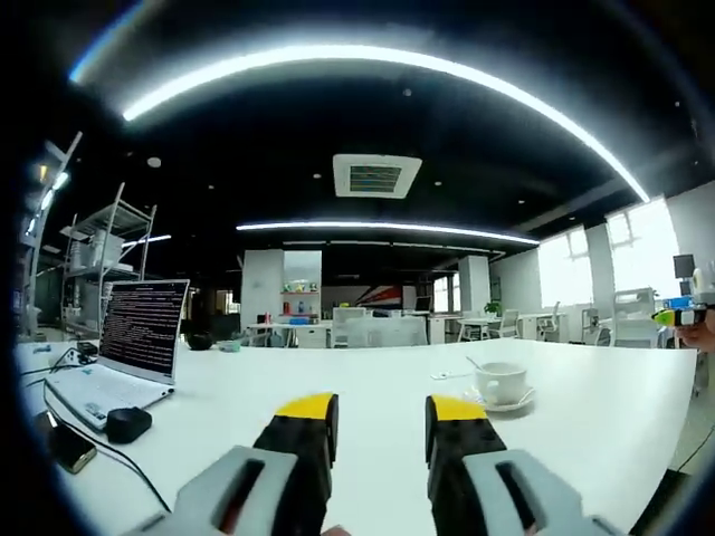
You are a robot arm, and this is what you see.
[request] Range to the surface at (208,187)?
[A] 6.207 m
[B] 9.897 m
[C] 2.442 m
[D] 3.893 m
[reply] [C] 2.442 m
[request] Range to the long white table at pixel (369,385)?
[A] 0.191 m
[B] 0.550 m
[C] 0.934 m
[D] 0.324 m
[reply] [B] 0.550 m
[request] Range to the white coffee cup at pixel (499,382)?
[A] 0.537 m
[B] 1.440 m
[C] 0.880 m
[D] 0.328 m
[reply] [D] 0.328 m
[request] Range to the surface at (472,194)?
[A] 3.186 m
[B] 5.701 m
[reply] [A] 3.186 m
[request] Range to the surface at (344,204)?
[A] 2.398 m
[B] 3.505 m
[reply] [B] 3.505 m
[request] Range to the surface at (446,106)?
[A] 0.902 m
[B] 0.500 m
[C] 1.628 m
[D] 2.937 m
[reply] [C] 1.628 m
